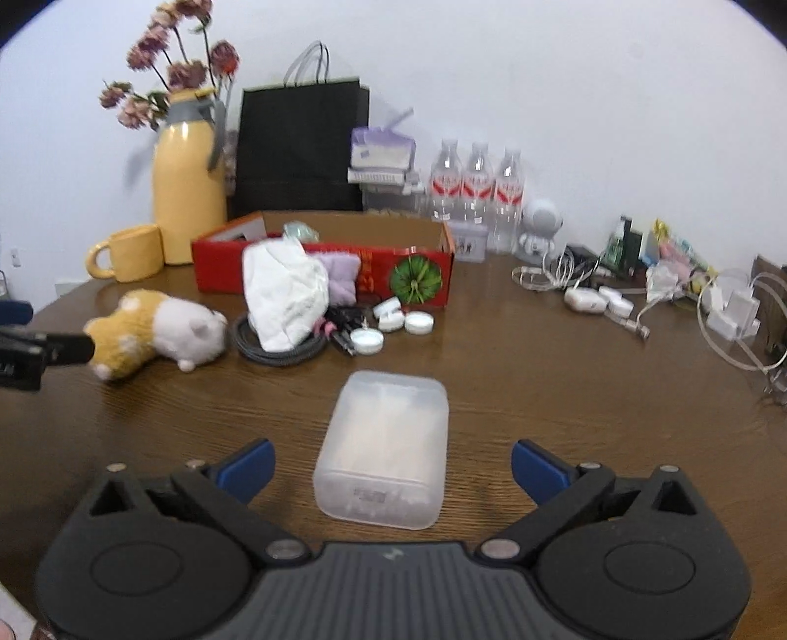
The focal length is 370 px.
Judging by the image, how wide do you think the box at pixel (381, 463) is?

Width-wise, the box at pixel (381, 463) comes in at 6.3 centimeters.

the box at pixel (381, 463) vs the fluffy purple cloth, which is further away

In this photo, of the box at pixel (381, 463) and the fluffy purple cloth, the more distant one is the fluffy purple cloth.

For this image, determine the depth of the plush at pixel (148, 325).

The plush at pixel (148, 325) appears at a camera distance of 26.8 centimeters.

